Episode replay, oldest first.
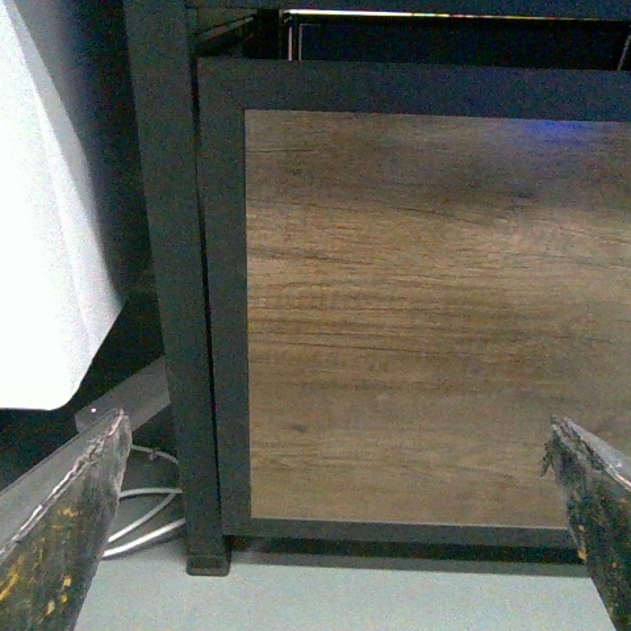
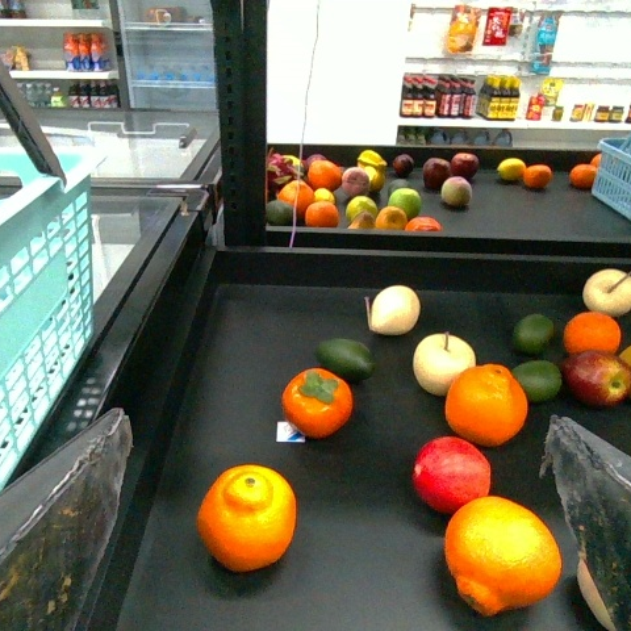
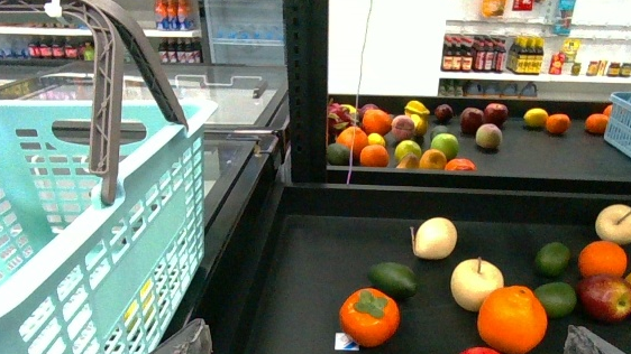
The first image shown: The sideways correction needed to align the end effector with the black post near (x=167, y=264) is 96 millimetres to the left.
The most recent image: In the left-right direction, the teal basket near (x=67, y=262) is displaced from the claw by 159 millimetres to the left.
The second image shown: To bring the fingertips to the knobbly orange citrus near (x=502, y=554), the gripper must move 172 millimetres to the right, 324 millimetres down and 207 millimetres forward.
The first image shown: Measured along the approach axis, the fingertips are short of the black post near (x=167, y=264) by 265 millimetres.
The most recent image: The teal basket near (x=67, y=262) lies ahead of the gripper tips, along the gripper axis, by 125 millimetres.
